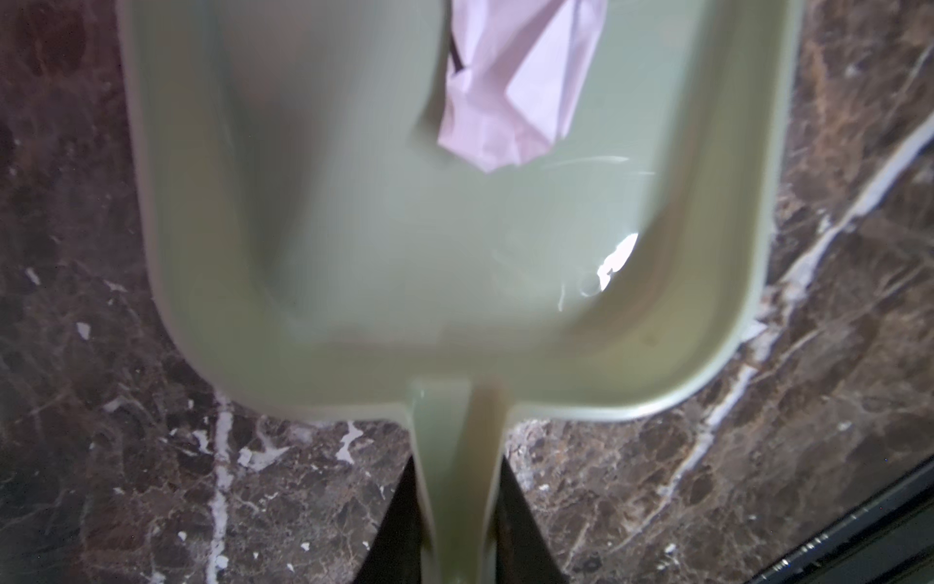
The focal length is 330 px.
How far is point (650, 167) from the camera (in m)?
0.085
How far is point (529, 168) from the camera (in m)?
0.084
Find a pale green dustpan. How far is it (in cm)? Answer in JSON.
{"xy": [354, 228], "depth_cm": 8.7}
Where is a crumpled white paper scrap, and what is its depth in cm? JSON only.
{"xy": [521, 81], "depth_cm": 7.0}
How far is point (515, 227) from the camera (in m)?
0.088
